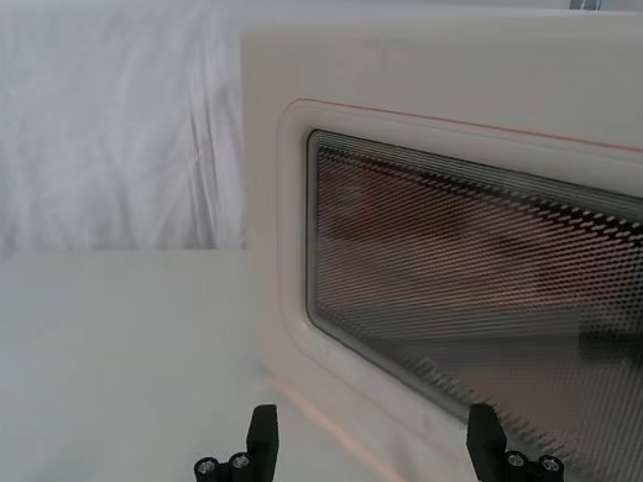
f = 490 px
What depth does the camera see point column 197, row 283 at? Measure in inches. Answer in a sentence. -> Its depth is about 21.5 inches.
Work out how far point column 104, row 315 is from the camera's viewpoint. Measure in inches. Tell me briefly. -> 19.0 inches from the camera.
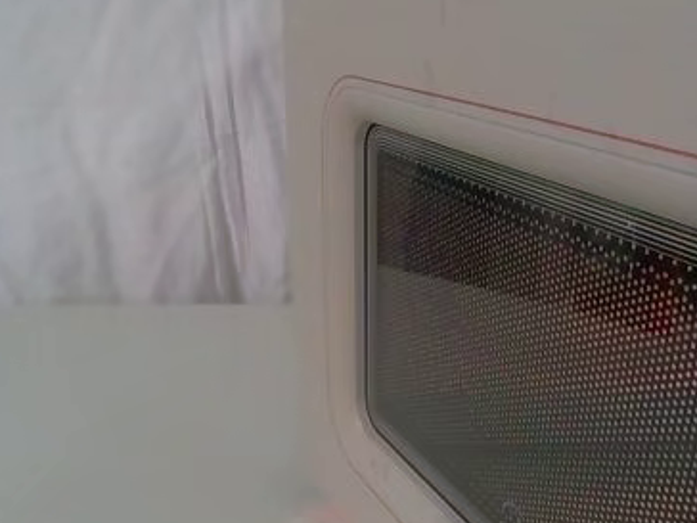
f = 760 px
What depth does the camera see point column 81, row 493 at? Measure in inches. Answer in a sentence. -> Its depth is about 16.2 inches.
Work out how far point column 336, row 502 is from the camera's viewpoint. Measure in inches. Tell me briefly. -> 14.4 inches from the camera.
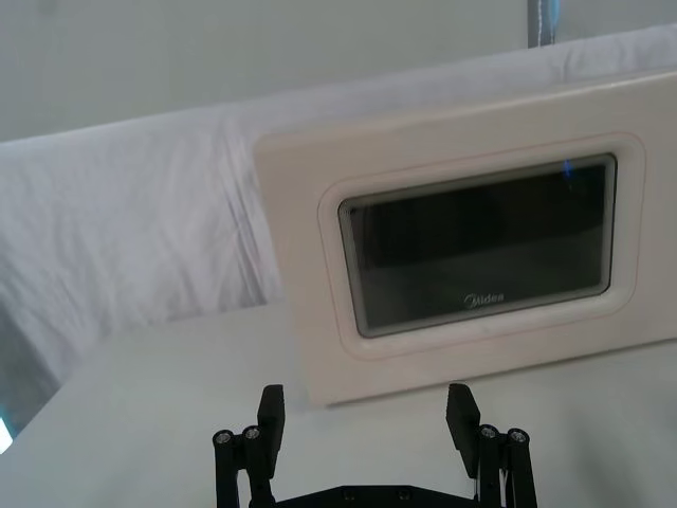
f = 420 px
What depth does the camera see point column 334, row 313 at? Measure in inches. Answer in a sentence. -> Its depth is about 13.7 inches.
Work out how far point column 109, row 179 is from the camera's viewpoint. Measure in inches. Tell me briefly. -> 25.1 inches from the camera.
